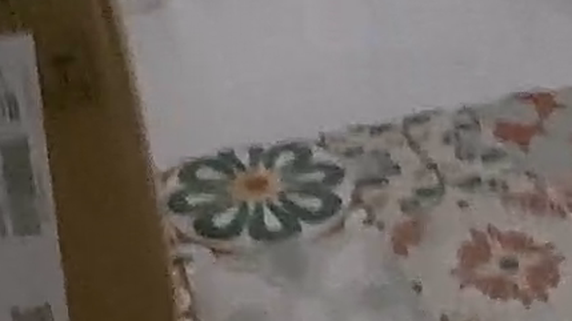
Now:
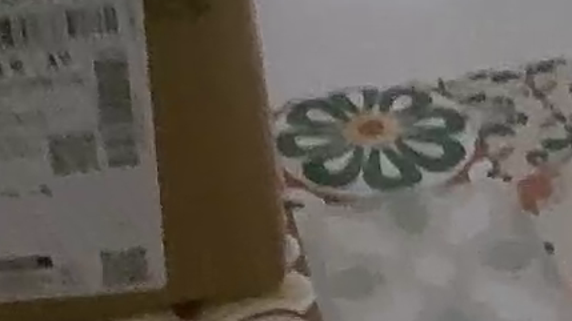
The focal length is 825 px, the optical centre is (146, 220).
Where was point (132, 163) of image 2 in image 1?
[35, 232]
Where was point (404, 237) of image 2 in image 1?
[285, 284]
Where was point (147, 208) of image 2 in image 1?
[50, 270]
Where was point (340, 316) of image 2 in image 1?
out of view
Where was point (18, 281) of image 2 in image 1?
out of view
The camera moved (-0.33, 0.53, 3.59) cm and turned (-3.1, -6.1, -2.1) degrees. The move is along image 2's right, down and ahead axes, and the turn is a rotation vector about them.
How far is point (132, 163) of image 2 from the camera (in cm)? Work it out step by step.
Match in image 1: (35, 232)
Lens distortion: small
Corrected for the turn = (35, 232) rotated by (3.1, 6.1, 2.1) degrees = (124, 185)
Parallax in y = 185 - 163 = 22 px
Pixels from centre = 185 - 220 = -35 px
Depth = (focal length * move down - pixels from centre * move ahead) / parallax = (825 * 0.53 - (-35) * 3.59) / 22 = (437.25 - (-125.65)) / 22 = 562.9 / 22 = 25.6 cm
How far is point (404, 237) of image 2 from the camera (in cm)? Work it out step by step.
Match in image 1: (285, 284)
Lens distortion: too large to triangulate
Depth by eye ~ 30.8 cm
